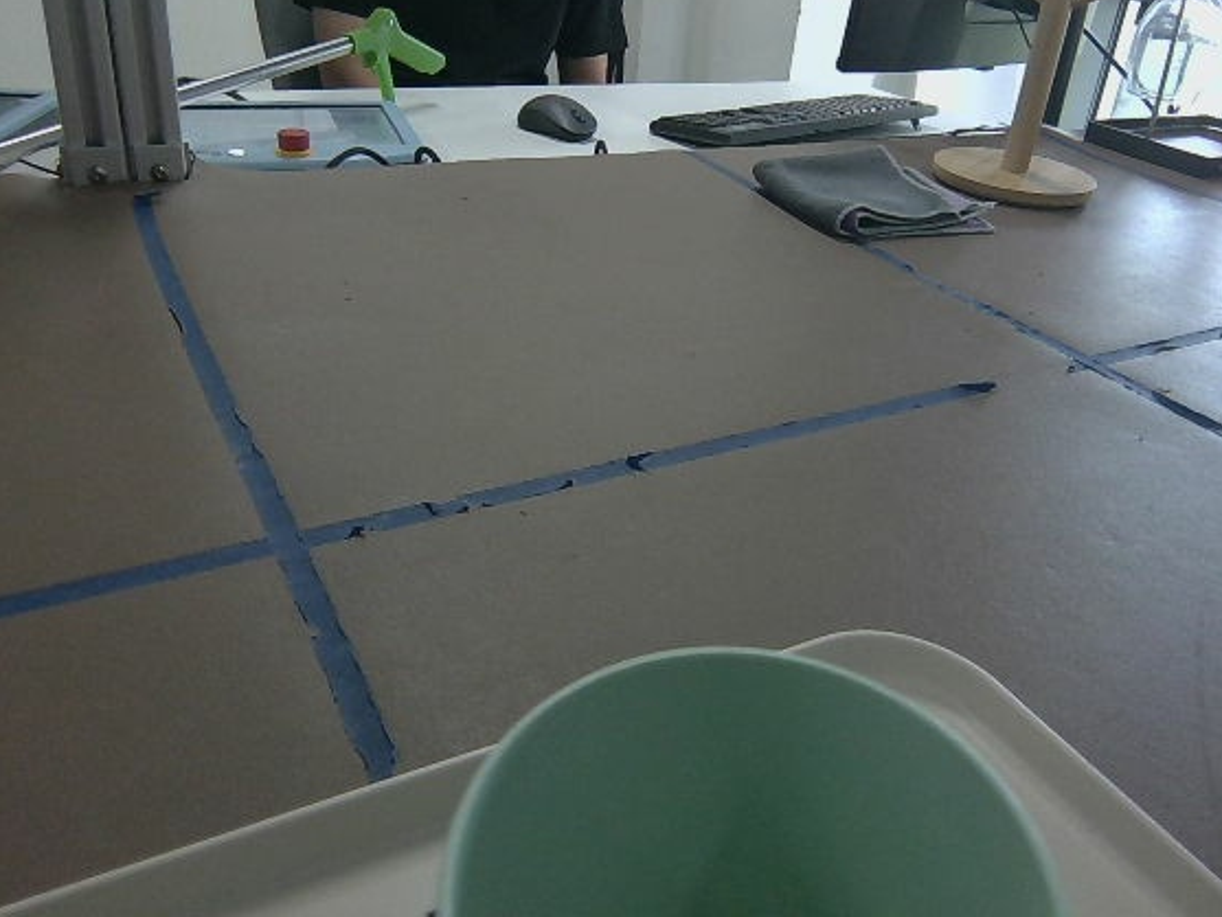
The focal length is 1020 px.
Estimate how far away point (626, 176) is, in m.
0.739
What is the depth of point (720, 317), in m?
0.527
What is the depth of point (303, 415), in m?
0.398
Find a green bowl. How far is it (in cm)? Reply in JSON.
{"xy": [692, 784], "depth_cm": 18.7}
